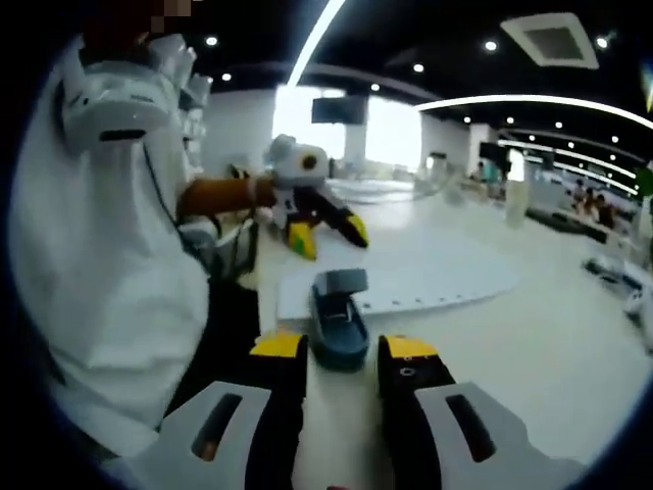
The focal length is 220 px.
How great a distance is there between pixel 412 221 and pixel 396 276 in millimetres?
242

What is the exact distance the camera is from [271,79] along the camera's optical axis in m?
3.55

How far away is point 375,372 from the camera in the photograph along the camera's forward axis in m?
0.11

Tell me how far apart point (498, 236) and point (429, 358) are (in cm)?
42.1

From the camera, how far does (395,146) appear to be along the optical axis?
4.85m

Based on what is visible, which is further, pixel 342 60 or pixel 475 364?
pixel 342 60

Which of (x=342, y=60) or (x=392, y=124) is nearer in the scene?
(x=342, y=60)

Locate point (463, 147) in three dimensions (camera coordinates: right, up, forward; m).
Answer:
(3.576, 2.587, 5.081)

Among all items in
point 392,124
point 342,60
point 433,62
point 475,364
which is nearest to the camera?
point 475,364

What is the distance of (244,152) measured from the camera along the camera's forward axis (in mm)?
3928

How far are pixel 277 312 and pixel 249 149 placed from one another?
4.59 meters

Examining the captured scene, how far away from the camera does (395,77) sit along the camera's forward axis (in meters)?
3.57

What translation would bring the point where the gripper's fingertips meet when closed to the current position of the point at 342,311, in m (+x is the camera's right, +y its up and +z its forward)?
(-0.009, 0.009, 0.003)

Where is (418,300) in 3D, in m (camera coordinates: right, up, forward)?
(0.070, -0.055, 0.175)

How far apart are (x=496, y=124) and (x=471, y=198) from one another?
559.7cm

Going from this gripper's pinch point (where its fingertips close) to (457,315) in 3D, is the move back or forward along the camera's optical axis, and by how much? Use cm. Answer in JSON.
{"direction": "forward", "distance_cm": 2.5}

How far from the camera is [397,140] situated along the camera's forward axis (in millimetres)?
4827

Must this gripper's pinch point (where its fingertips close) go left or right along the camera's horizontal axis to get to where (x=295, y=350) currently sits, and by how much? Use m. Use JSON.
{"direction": "left", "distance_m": 0.031}

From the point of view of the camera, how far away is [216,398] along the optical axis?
0.05 metres

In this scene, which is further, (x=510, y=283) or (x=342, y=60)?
(x=342, y=60)

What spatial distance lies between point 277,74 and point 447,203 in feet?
15.57

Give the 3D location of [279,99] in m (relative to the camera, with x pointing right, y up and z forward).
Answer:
(-1.258, 2.926, 3.796)

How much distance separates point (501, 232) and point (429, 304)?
1.239ft

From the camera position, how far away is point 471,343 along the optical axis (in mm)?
121

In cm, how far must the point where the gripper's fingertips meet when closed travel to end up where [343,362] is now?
2.7

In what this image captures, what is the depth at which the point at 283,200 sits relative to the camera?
291mm

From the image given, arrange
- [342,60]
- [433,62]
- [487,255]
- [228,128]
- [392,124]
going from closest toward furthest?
1. [487,255]
2. [433,62]
3. [342,60]
4. [228,128]
5. [392,124]
